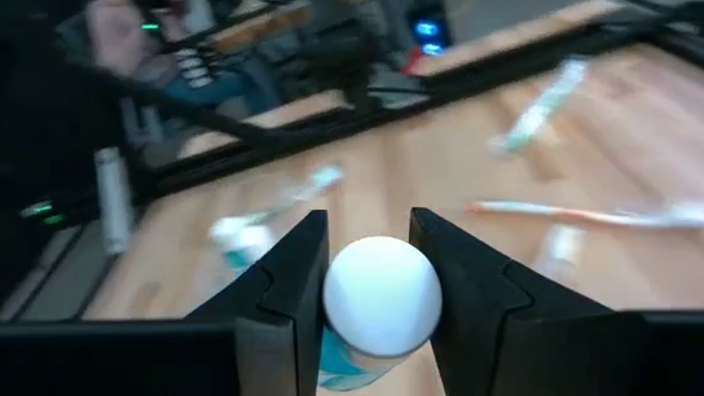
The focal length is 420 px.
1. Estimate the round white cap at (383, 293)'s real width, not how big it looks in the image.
0.9 inches
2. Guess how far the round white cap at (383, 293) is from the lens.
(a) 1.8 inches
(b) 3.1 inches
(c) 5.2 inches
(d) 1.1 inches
b
